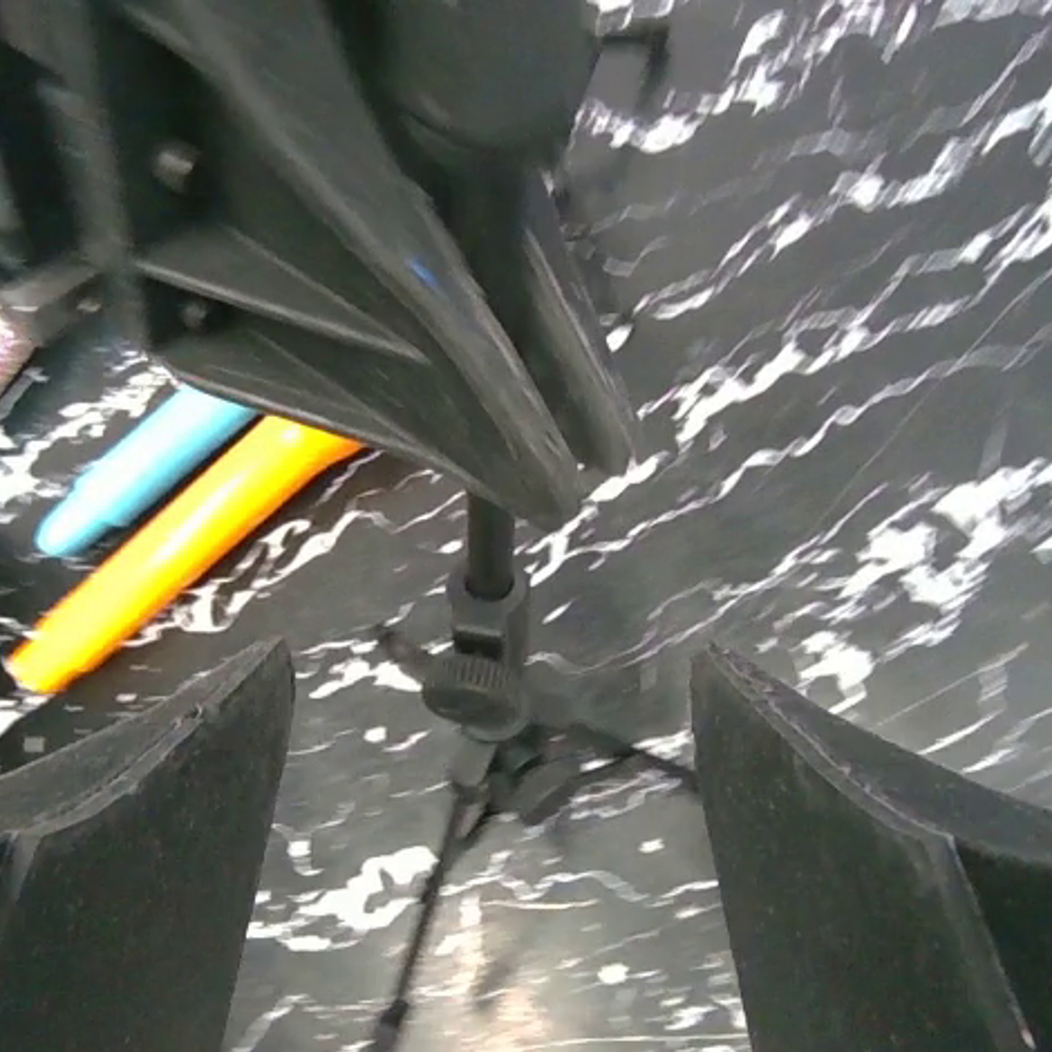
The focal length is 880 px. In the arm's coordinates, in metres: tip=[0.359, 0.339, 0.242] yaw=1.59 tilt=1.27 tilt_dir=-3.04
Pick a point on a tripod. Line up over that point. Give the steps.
Tripod: pixel (486, 672)
Going straight down, the gripper lands at: (634, 804)
Error right in the picture ≈ -0.012 m
Error up in the picture ≈ 0.009 m
Picture right, in the arm's axes = (cos(yaw), sin(yaw)) = (cos(1.59), sin(1.59)) = (-0.019, 1.000)
Picture up, in the arm's axes = (-sin(yaw), cos(yaw)) = (-1.000, -0.019)
Move = error right × picture right + error up × picture up = -0.012 × (-0.019, 1.000) + 0.009 × (-1.000, -0.019) = (-0.009, -0.012) m
Target = tip + move = (0.359, 0.339) + (-0.009, -0.012) = (0.350, 0.327) m
Distance to move = √((-0.009)² + (-0.012)²) = 0.015 m
Already lined up (within 0.02 m)? 0.015 < 0.02, so yes
